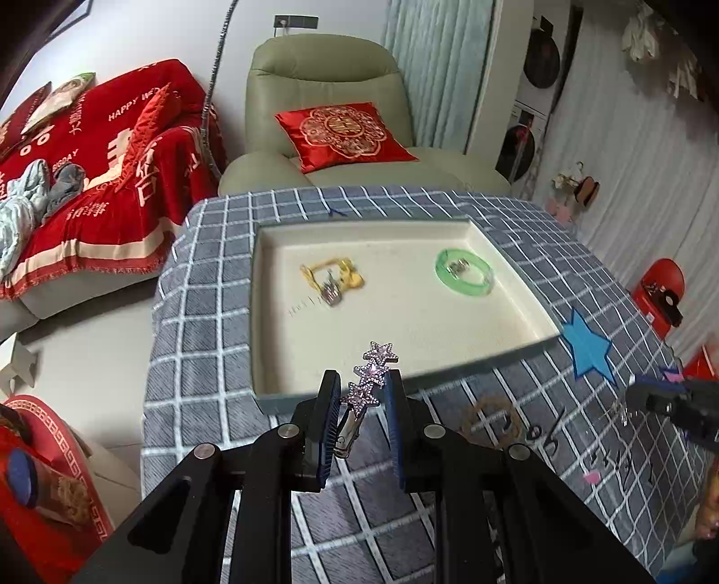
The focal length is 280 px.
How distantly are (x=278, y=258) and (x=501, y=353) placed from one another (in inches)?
9.69

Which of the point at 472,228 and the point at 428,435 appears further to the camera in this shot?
the point at 472,228

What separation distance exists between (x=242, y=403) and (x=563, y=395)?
0.973ft

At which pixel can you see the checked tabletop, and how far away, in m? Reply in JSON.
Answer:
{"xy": [202, 342], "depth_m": 0.217}

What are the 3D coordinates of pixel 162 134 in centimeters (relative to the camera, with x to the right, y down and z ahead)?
(-59.5, -51.2, 54.0)

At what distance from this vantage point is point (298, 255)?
308mm

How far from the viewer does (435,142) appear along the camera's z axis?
3.763ft

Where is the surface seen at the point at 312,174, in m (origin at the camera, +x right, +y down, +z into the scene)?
(-0.153, -0.406, 0.767)

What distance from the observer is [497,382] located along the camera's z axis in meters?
0.223

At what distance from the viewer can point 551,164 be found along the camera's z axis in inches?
69.00

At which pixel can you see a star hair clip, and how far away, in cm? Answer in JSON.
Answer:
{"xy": [375, 373], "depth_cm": 13.0}

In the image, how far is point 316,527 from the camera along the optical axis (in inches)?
5.30

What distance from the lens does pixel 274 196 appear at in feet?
1.363

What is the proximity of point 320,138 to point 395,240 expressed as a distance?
0.678 meters

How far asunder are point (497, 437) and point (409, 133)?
1.378 meters

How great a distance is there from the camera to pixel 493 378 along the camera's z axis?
0.226 metres

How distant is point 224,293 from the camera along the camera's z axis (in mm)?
261

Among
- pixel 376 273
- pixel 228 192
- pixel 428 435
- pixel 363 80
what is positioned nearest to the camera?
pixel 428 435

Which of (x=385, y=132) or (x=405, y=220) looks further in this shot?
(x=385, y=132)

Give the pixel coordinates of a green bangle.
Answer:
[465, 274]

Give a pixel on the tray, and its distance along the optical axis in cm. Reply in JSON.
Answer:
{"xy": [270, 314], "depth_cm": 24.4}
